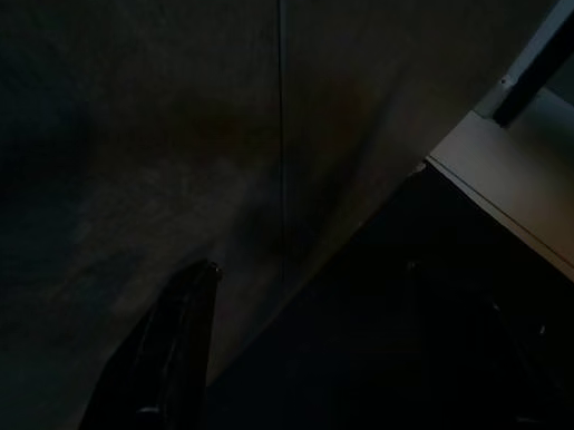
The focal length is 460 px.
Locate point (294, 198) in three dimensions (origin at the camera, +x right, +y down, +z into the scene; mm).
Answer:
(5, -13, 369)

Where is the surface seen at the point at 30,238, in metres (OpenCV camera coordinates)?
(-0.087, 0.008, 0.151)

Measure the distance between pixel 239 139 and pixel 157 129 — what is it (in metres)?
0.062

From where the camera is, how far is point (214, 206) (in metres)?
0.256

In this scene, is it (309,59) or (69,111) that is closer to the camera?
(69,111)

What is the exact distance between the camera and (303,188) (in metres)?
0.367

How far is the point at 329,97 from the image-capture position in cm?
27.5

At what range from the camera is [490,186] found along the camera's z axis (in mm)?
854

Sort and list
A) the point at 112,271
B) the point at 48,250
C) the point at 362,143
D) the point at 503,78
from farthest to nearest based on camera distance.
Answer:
the point at 503,78 > the point at 362,143 > the point at 112,271 > the point at 48,250

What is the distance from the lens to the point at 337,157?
37.8 centimetres

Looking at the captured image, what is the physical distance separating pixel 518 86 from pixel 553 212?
0.788ft

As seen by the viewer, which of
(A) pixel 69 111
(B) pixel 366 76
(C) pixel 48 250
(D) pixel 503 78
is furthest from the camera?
(D) pixel 503 78

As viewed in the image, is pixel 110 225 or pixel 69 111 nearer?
pixel 69 111

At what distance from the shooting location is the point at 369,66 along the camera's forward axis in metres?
0.288

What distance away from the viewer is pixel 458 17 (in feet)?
1.162

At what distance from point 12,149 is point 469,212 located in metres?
0.824

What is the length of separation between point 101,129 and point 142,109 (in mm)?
16

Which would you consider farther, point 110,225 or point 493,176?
point 493,176

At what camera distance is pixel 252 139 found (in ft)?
0.777

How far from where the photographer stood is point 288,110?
24.5 cm

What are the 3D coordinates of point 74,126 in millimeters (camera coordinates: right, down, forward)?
(-64, -26, 133)

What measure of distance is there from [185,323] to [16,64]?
2.93 inches

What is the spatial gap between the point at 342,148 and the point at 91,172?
24.7 cm
